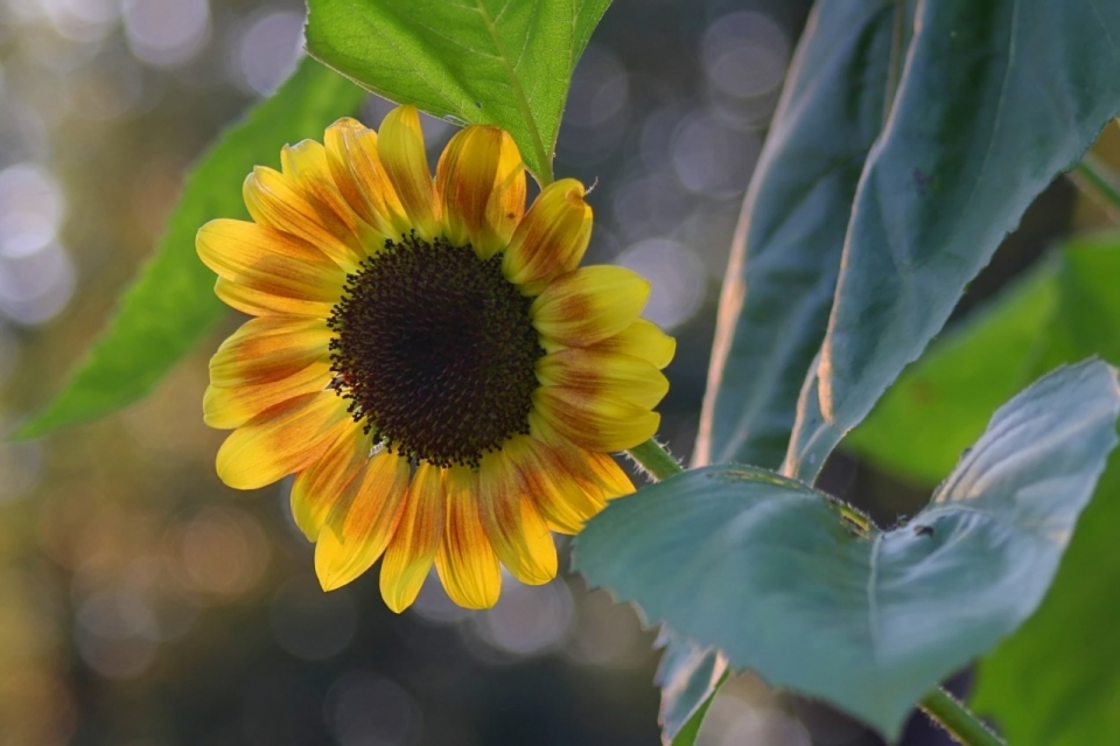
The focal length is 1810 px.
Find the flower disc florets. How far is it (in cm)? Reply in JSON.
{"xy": [435, 350], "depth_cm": 40.1}
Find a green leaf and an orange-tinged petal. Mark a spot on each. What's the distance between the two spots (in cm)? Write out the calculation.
Green leaf: pixel (177, 266), depth ≈ 43.8 cm
Orange-tinged petal: pixel (414, 538), depth ≈ 37.1 cm
Gap in the image plane ≈ 8.7 cm
Depth gap = 43.8 − 37.1 = 6.7 cm
Distance = √(gap in the image plane² + depth gap²) = √(8.7² + 6.7²) = 11.0 cm
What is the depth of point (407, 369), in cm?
39.3
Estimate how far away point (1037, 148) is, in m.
0.343
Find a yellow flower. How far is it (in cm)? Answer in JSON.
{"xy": [428, 358], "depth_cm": 39.6}
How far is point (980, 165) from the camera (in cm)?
35.0
